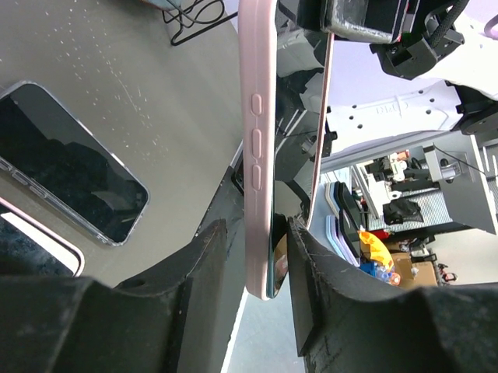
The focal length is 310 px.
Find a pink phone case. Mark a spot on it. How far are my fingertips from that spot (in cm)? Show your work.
Where the fingertips would meet: at (254, 226), depth: about 14.9 cm
Pink phone case: at (257, 13), depth: about 9.3 cm
Forward = object depth - fingertip depth = 9.3 - 14.9 = -5.6 cm
Right of the fingertips: about 0.0 cm
Down from the fingertips: about -7.3 cm
Total distance = sqrt(forward^2 + right^2 + down^2) = sqrt((-5.6)^2 + 0.0^2 + (-7.3)^2) = 9.2 cm
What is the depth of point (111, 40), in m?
0.35
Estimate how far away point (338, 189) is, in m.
0.90
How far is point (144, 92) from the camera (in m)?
0.37
